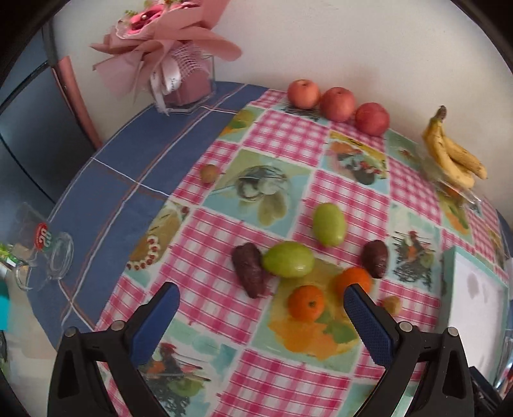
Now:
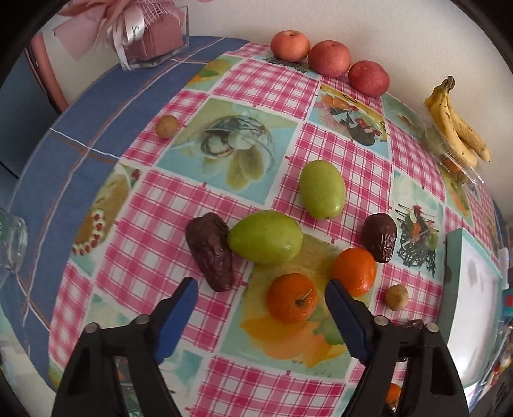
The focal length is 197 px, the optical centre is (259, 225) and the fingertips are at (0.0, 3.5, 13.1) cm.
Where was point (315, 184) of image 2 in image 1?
[324, 221]
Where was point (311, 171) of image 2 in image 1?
[321, 211]
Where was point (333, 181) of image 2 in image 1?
[337, 219]
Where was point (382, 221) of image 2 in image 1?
[376, 246]
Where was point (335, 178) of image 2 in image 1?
[339, 216]
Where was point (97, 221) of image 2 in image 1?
[153, 245]
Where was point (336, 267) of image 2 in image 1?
[340, 282]
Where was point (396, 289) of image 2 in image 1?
[390, 300]
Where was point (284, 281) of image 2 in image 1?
[301, 290]
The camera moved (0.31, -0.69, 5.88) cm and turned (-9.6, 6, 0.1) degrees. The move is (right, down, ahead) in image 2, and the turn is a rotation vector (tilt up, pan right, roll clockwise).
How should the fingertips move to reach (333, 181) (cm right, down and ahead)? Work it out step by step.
In image 1: (337, 219)
Lens distortion: small
With the camera's turn undone = (337, 219) rotated by (9.6, -6, -0.1) degrees = (315, 186)
Shift in x = 315 - 333 = -18 px
Pixels from centre = 315 - 259 = 56 px
Depth = (focal length × move right - pixels from centre × move ahead) / shift = (197 × 0.31 - 56 × 5.88) / (-18) = (61.07 - 329.28) / (-18) = -268.21 / (-18) = 14.9 cm
Right of the camera ≈ 6.0 cm
Down from the camera ≈ -3.6 cm
From the fingertips = (right, down, depth) - fingertips = (6.0, -3.6, 14.9) - (0.0, 3.5, 13.1) = (6.0, -7.1, 1.8) cm
If I closed now, would that point be between the fingertips? no
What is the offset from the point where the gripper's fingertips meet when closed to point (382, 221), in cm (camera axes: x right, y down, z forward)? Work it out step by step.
In image 1: (376, 246)
Lens distortion: large, but it has little effect on this depth
With the camera's turn undone = (376, 246) rotated by (9.6, -6, -0.1) degrees = (349, 212)
Shift in x = 349 - 382 = -33 px
Pixels from centre = 349 - 259 = 90 px
Depth = (focal length × move right - pixels from centre × move ahead) / shift = (197 × 0.31 - 90 × 5.88) / (-33) = (61.07 - 529.2) / (-33) = -468.13 / (-33) = 14.2 cm
Right of the camera ≈ 10.3 cm
Down from the camera ≈ -0.4 cm
From the fingertips = (right, down, depth) - fingertips = (10.3, -0.4, 14.2) - (0.0, 3.5, 13.1) = (10.3, -3.9, 1.1) cm
If I closed now, would that point be between the fingertips? no
